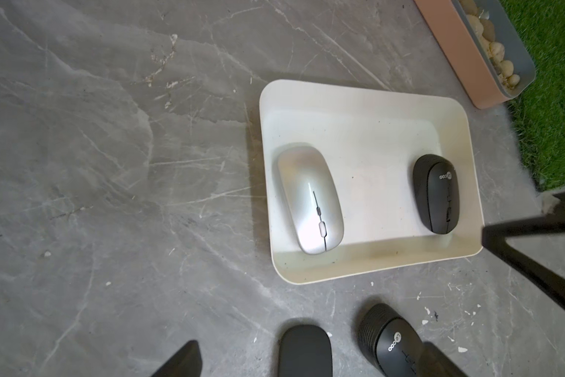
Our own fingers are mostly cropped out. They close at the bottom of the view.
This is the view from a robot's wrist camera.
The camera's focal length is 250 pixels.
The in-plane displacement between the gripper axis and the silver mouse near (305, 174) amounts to 0.1 cm right and 0.8 cm up.
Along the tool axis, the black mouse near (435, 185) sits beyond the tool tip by 23.2 cm.
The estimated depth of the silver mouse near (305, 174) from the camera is 26.0 cm.
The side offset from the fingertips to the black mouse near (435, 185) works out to 16.5 cm right.
